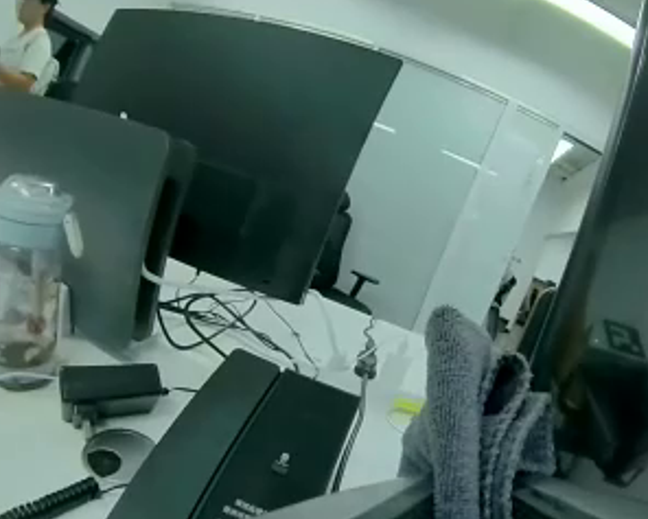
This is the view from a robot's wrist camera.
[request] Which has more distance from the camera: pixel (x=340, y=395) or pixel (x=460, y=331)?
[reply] Pixel (x=340, y=395).
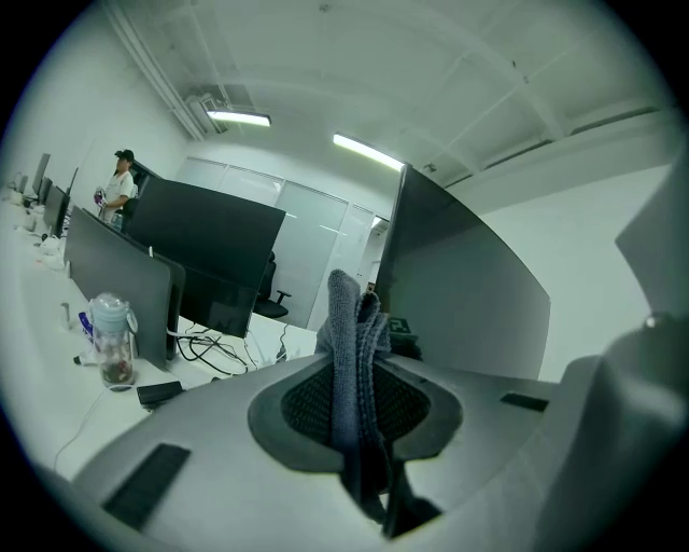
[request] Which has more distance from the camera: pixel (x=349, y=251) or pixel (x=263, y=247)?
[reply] Pixel (x=349, y=251).
